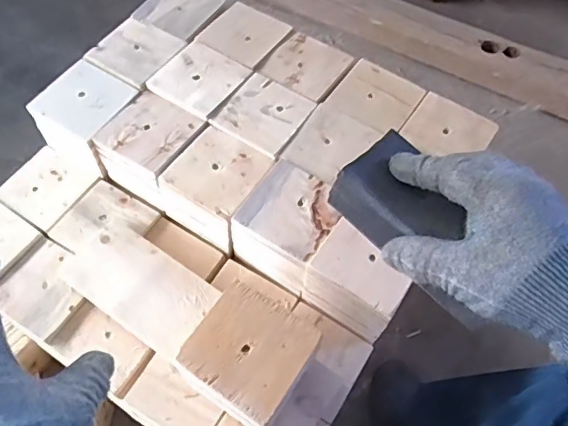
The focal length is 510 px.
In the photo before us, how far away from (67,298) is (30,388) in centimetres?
27.5

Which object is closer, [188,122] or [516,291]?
[516,291]

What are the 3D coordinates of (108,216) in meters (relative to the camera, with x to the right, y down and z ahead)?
(-0.203, 0.004, 0.586)

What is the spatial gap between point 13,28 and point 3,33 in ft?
0.088

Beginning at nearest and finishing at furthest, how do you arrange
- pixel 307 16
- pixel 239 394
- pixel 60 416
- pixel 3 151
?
pixel 60 416 < pixel 239 394 < pixel 3 151 < pixel 307 16

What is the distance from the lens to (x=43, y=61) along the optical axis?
1141 mm

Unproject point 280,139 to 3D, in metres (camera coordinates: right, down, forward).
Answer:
(-0.003, -0.079, 0.551)

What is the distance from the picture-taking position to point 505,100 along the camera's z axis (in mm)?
1033

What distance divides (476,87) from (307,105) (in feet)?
2.027

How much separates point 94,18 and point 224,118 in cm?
81.5

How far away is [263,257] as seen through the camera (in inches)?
22.35

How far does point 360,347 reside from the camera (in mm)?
523

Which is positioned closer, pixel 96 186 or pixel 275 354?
pixel 275 354

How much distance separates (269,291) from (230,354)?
0.147 metres

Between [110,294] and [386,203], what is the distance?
318 millimetres

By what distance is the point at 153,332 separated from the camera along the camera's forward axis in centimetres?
51.0

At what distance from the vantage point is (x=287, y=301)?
547 mm

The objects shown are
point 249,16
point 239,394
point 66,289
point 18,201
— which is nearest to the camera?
point 239,394

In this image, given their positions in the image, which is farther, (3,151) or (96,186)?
(3,151)

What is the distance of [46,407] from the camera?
0.271 metres

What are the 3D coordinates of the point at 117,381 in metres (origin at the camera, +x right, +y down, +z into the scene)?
(-0.163, 0.165, 0.498)

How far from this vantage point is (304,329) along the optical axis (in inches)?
16.39

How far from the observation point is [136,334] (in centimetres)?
51.2
